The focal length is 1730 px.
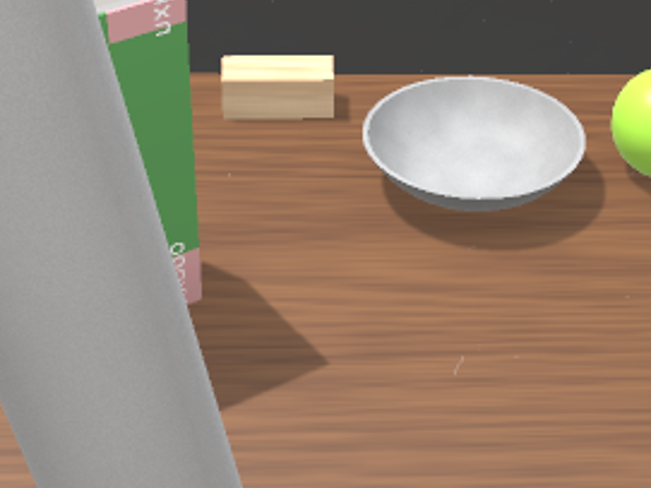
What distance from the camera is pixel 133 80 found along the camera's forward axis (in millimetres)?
782

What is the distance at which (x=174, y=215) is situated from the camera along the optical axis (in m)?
0.837

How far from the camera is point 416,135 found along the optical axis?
0.982 metres

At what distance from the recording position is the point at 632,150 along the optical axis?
0.939 m

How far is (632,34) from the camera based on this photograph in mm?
2428

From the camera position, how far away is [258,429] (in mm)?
801

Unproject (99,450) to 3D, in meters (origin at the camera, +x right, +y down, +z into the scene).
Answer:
(-0.046, 0.042, 0.355)

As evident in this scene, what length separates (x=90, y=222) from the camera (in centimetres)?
32.0

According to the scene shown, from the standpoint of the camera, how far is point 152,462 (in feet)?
1.187

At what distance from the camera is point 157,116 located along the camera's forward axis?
80.0 cm
